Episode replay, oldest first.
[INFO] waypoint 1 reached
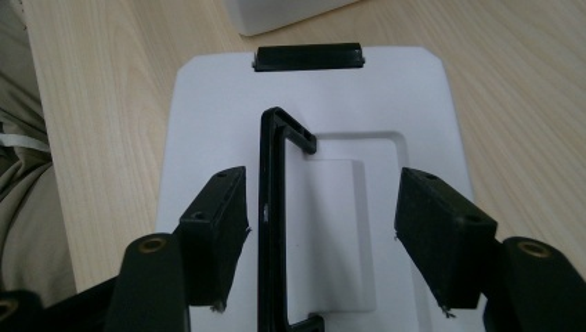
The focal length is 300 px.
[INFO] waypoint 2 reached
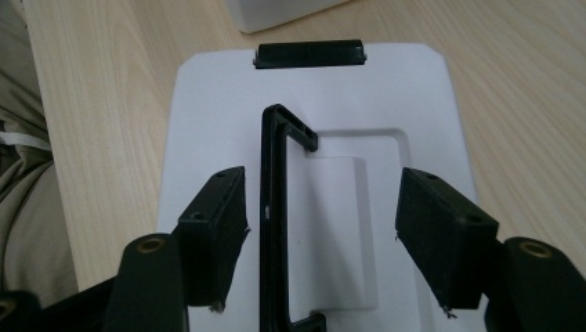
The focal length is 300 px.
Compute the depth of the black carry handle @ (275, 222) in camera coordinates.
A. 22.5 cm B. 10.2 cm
B
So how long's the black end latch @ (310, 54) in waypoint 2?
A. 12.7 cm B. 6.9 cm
B
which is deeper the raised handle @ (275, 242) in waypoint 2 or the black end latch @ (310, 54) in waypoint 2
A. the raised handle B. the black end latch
B
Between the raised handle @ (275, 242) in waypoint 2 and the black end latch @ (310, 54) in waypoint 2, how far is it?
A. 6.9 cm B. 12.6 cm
B
